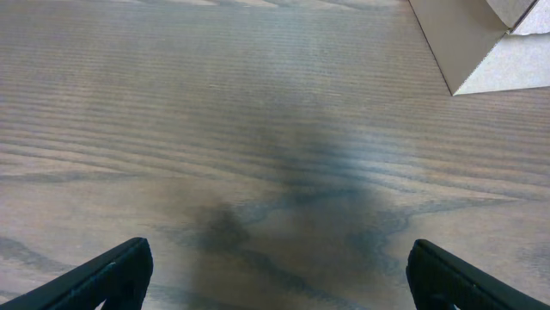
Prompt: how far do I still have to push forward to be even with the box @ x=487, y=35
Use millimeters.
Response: 122mm

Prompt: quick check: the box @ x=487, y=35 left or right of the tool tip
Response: Right

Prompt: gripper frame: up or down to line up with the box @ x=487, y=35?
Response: Up

